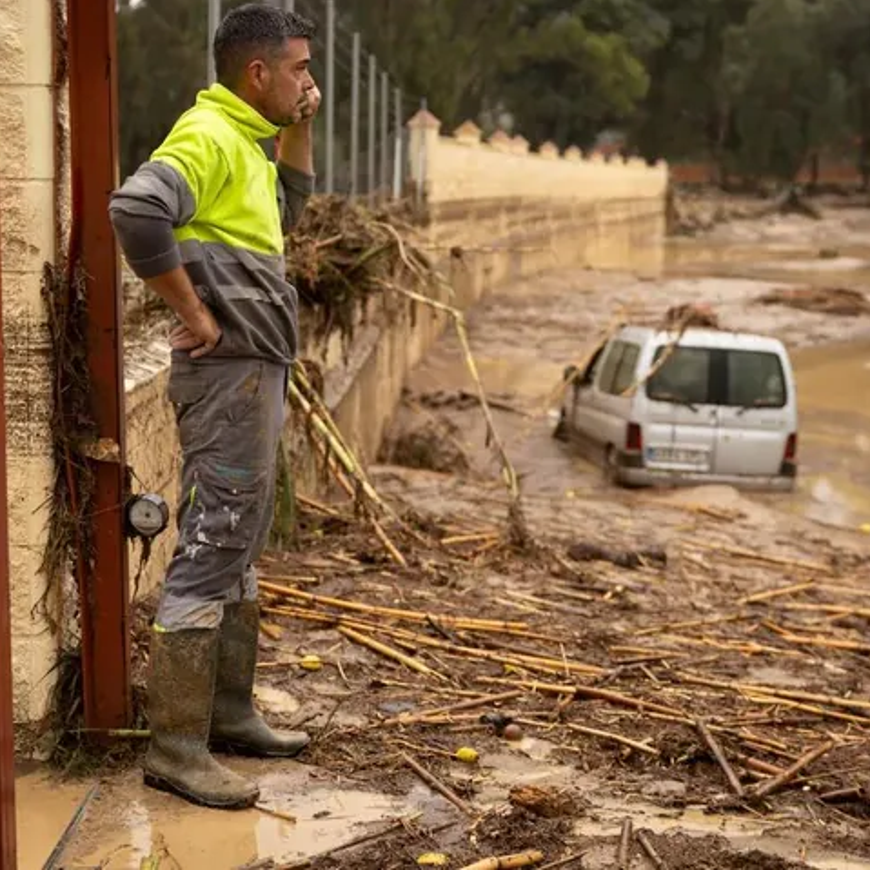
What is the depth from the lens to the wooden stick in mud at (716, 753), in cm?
498.0
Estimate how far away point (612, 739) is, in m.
5.18
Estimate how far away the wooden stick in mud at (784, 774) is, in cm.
483.6
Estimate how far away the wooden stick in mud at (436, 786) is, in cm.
464.3
